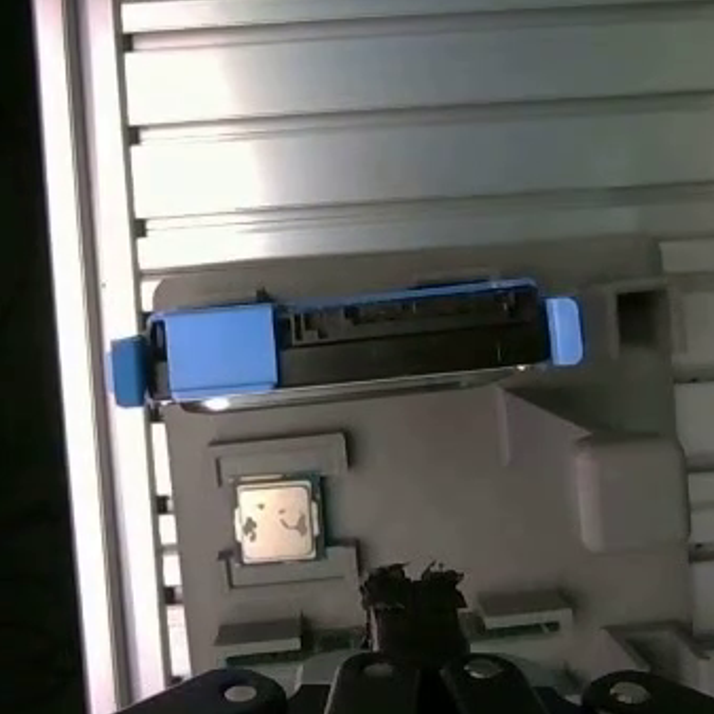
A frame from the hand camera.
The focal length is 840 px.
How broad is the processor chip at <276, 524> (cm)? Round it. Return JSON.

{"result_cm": 4}

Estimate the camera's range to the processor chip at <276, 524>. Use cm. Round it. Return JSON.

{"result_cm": 34}

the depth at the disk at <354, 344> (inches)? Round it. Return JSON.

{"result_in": 8}

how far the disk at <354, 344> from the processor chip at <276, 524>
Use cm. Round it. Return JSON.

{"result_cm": 16}

